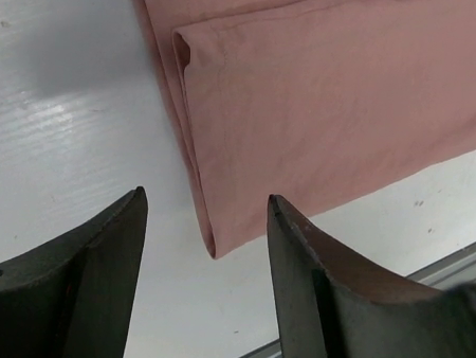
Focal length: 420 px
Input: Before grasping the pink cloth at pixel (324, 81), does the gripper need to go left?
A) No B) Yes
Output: A)
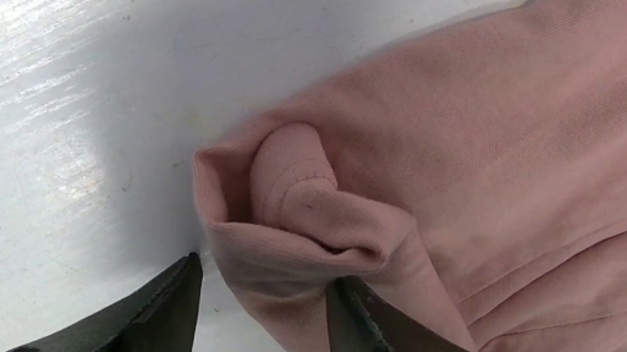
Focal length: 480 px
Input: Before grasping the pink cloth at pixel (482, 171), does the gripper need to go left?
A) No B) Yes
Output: A)
